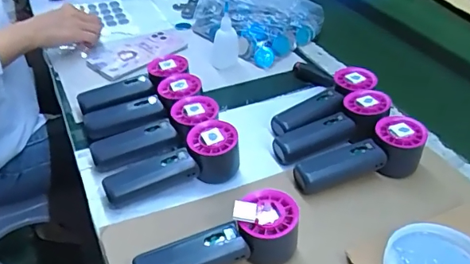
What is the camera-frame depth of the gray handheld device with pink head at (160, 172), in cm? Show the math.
Opposite edges: (101, 181), (239, 151)
True size across the view ~ 15.7 cm
Apparent size = sqrt((239 - 101)**2 + (181 - 151)**2) = 141 px
Focal length ~ 450 px
Distance from the camera = focal length * true size / apparent size = 450 * 15.7 / 141 = 50.1 cm
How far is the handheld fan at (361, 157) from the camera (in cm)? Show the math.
Opposite edges: (295, 165), (426, 142)
True size across the view ~ 15.5 cm
Apparent size = sqrt((426 - 295)**2 + (165 - 142)**2) = 133 px
Distance from the camera = focal length * true size / apparent size = 450 * 15.5 / 133 = 52.4 cm
